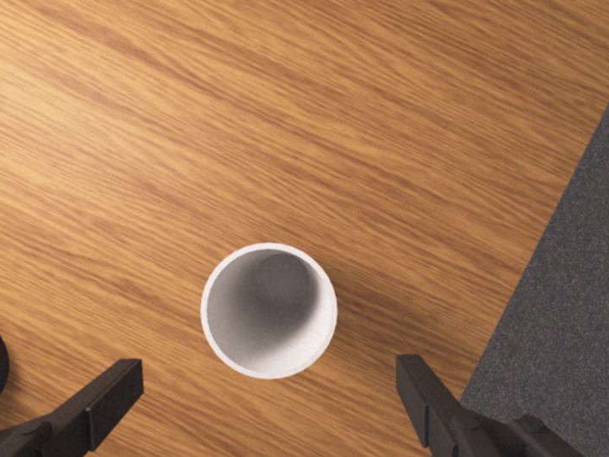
[request] Measure the cup located at 268,311 to the surface at 35,237, straight line. Measure in centimetres.
[reply] About 20.5cm apart.
[request] Say how far the surface at 535,348 is from the surface at 104,298. Measure in centimetres.
[reply] Close to 112.8cm.
[request] Find the distance between the cup located at 268,311 and the camera. Measure in centimetres.
[reply] I'd say 26.6cm.
[request] Camera-to-surface at 161,366 range in centimetres?
[reply] 28.4cm.
[request] Along the viewing direction, how far away is the surface at 268,293 in centimetres?
[reply] The surface at 268,293 sits about 27.8cm away.
[request] Is the separation between the surface at 535,348 and the camera under 50cm? True or false?
[reply] false
[request] What's the distance to the surface at 104,298 from the camera position in centimetres?
[reply] 28.3cm or so.
[request] What's the camera depth reading for the surface at 414,215 in centimetres?
[reply] 28.0cm from the camera.
